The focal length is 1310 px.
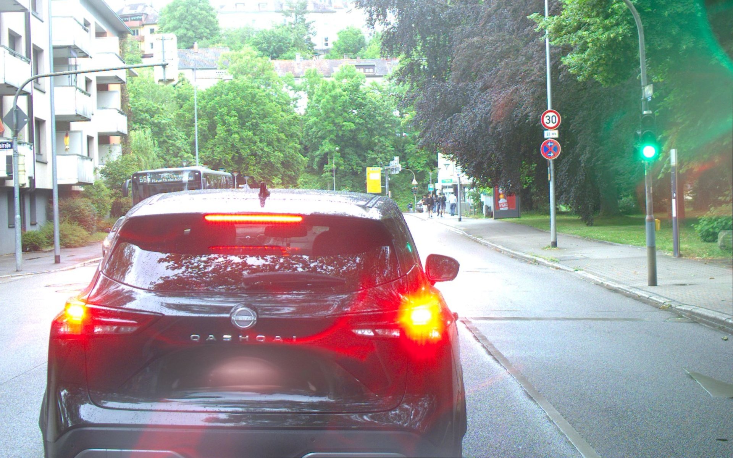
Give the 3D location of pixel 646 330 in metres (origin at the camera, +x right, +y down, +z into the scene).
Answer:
(3.56, 1.33, 16.50)

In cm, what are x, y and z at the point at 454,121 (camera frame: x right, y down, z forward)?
(389, -437, 5612)

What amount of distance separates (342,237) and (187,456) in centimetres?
105

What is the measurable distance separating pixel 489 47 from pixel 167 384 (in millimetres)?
45134

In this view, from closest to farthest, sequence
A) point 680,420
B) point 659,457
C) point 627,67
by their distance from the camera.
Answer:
point 659,457 < point 680,420 < point 627,67

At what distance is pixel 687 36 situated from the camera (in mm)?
34855

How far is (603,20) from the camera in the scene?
3198 cm

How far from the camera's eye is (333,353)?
17.1 ft

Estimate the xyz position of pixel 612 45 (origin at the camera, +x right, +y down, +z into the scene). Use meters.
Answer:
(6.04, -4.30, 31.74)

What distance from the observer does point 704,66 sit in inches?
1484

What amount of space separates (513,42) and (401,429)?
147 ft

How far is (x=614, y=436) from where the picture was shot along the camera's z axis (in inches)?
351

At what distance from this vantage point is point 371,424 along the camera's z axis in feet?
16.8

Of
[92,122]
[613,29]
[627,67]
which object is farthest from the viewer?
[92,122]

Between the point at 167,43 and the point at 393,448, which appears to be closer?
the point at 393,448

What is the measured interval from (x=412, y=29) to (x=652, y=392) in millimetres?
53275

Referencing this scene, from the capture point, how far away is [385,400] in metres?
5.21

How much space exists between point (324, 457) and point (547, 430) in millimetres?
4312

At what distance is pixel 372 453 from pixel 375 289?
651 mm

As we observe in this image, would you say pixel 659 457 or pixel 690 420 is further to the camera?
pixel 690 420

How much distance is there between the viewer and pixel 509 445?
27.8ft

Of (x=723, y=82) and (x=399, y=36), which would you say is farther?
(x=399, y=36)

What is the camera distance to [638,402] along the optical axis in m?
10.4
